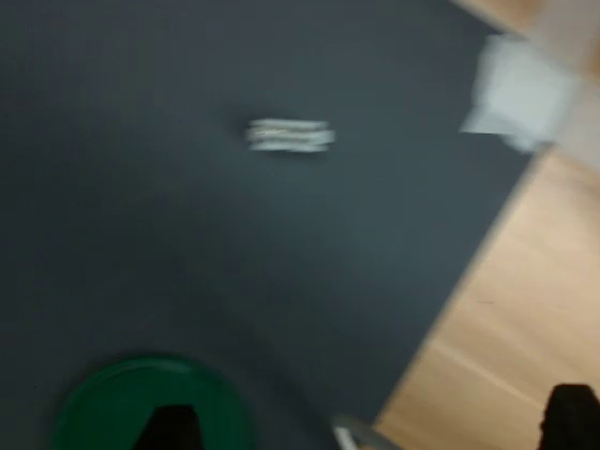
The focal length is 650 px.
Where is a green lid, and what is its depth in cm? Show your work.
Pixel: (105, 415)
Opposite edges: (64, 403), (242, 403)
Apparent size = 242 - 64 = 178 px
Physical size: about 7.5 cm
Depth = focal length * physical size / apparent size = 650 * 7.5 / 178 = 27.4 cm
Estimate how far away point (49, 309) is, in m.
0.28
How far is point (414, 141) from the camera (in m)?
0.28
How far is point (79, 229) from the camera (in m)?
0.28
